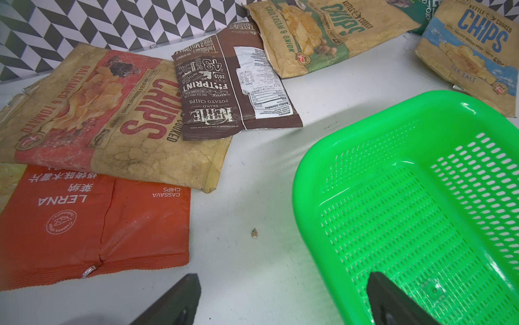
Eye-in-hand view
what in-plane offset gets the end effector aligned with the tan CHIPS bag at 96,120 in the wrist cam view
left by 8.9in, then up by 1.5in
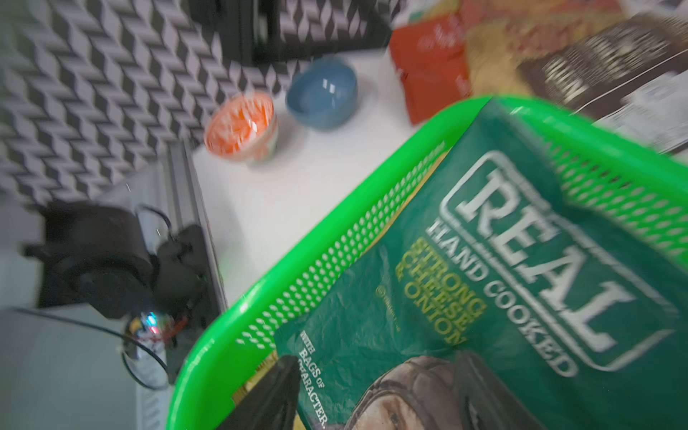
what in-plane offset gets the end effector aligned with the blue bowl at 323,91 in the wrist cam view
left by 2.8in, then up by 3.7in
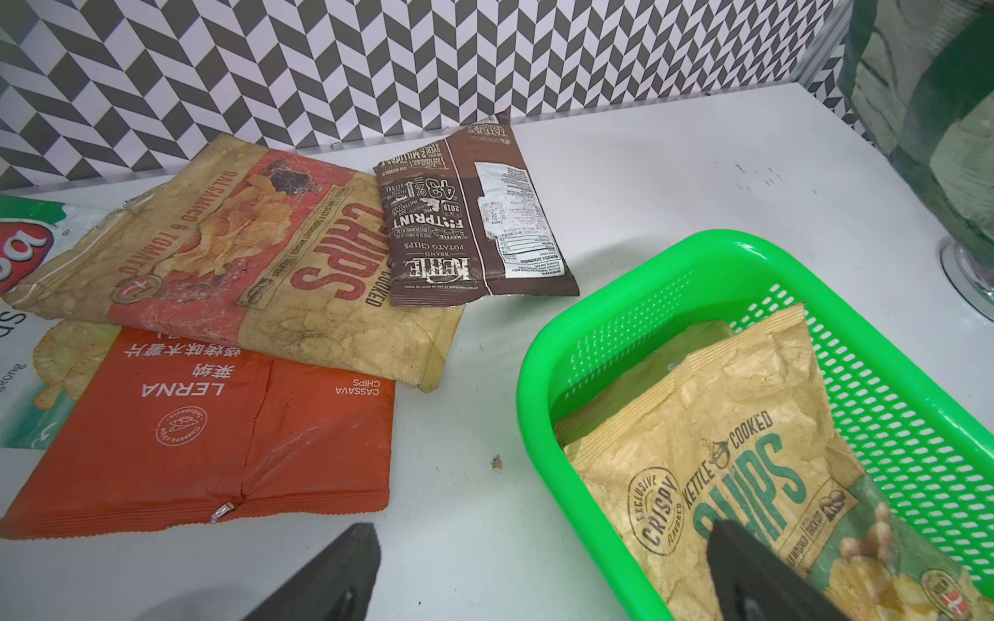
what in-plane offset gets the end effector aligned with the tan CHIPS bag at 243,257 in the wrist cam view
left by 8.7in, then up by 0.4in
